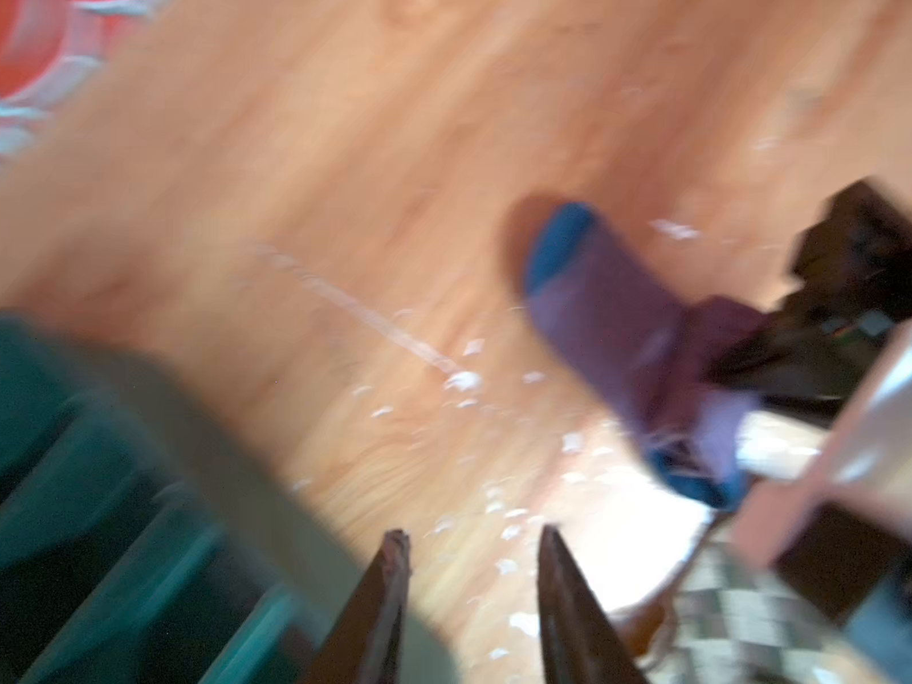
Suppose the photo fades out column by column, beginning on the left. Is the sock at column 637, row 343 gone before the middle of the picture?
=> No.
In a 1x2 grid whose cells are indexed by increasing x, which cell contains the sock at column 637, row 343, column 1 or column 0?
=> Column 1.
